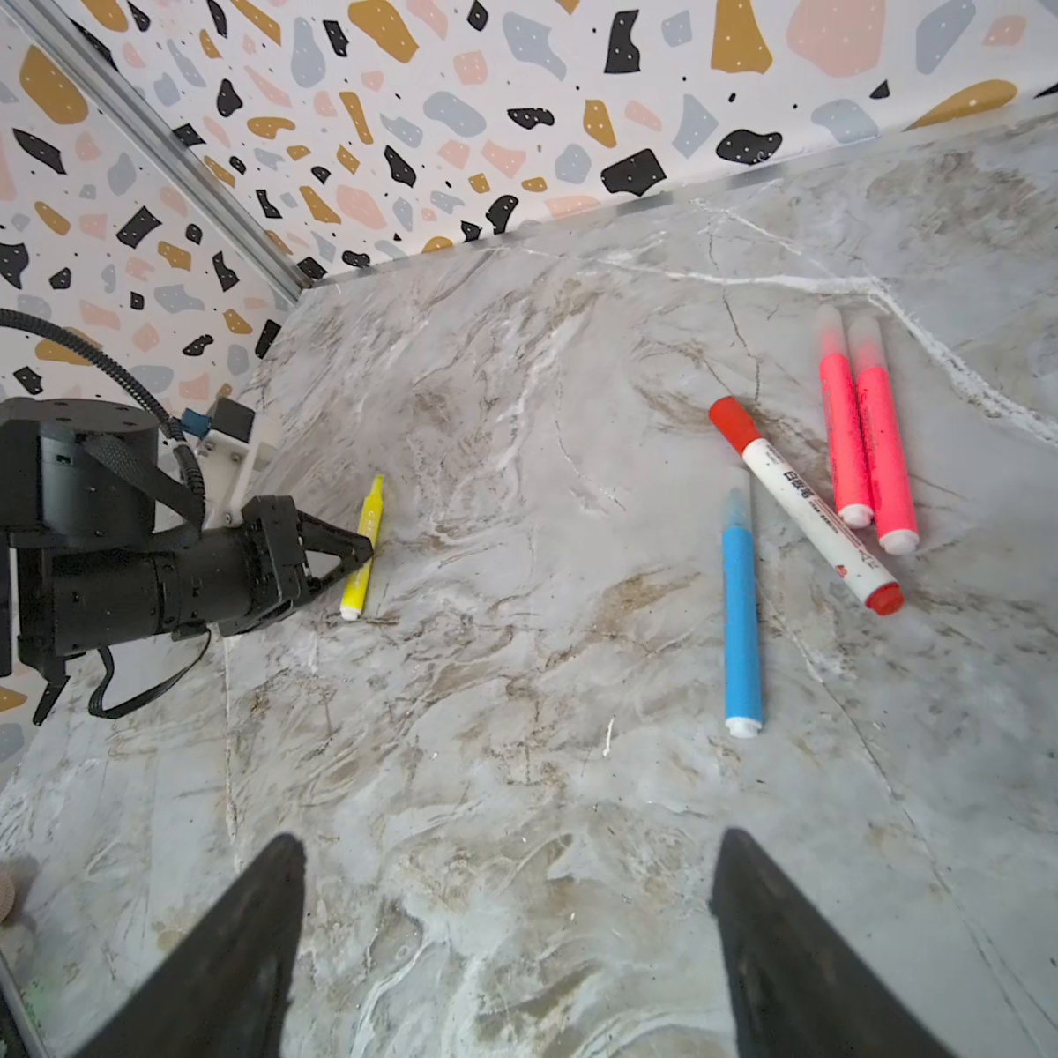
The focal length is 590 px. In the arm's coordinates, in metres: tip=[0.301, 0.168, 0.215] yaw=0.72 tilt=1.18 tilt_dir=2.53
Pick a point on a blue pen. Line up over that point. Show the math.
Blue pen: at (739, 621)
Going straight down, the gripper lands at: (765, 955)
Offset right in the image ≈ 0.021 m (measured in the arm's xy plane; from this camera angle, the point appears left of the landing spot)
Offset up in the image ≈ 0.124 m
Image right, in the arm's axes = (cos(yaw), sin(yaw)) = (cos(0.72), sin(0.72)) = (0.752, 0.659)
Image up, in the arm's axes = (-sin(yaw), cos(yaw)) = (-0.659, 0.752)
Move = offset right × image right + offset up × image up = 0.021 × (0.752, 0.659) + 0.124 × (-0.659, 0.752) = (-0.066, 0.107) m
New position = tip + move = (0.301, 0.168) + (-0.066, 0.107) = (0.235, 0.275) m
Length of the move = √((-0.066)² + 0.107²) = 0.126 m
Lined up before moving (within 0.02 m)? 0.126 ≥ 0.02, so no
